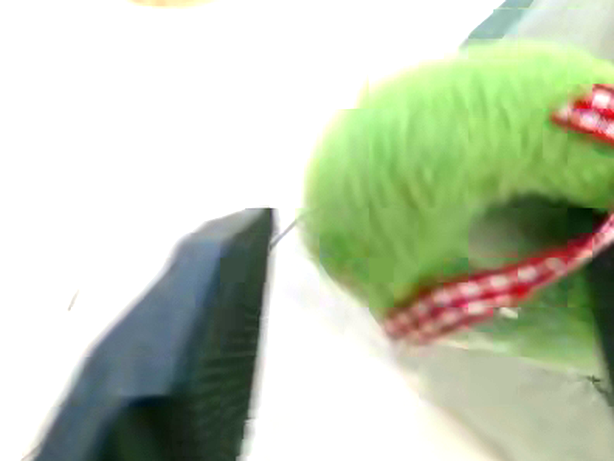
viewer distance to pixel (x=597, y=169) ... 82 mm.
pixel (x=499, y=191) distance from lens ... 86 mm.
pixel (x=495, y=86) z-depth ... 84 mm.
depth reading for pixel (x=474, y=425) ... 201 mm.
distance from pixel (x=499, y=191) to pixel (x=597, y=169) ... 14 mm.
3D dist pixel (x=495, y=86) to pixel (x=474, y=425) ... 148 mm.
